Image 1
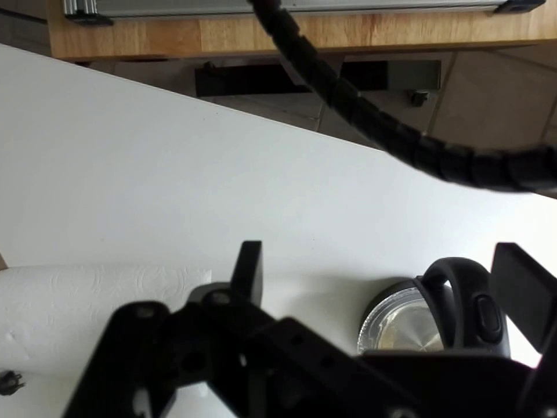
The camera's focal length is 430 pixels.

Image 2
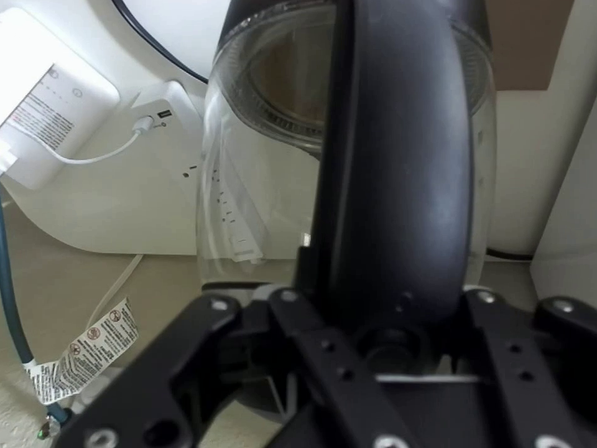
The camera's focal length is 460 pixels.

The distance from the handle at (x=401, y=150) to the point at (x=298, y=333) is 5 centimeters.
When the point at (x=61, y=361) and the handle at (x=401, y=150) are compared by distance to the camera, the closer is the handle at (x=401, y=150).
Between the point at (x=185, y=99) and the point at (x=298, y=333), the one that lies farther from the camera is the point at (x=185, y=99).
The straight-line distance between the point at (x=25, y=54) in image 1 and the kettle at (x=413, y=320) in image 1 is 56 centimeters.
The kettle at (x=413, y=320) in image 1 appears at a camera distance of 50 centimeters.
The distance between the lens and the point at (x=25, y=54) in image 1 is 53 centimeters.
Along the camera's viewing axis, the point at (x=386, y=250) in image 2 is 12 centimeters out.
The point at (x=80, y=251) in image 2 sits 60 centimeters from the camera.
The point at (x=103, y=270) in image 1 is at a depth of 56 centimeters.
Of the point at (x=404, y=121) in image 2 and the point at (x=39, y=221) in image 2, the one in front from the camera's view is the point at (x=404, y=121) in image 2.
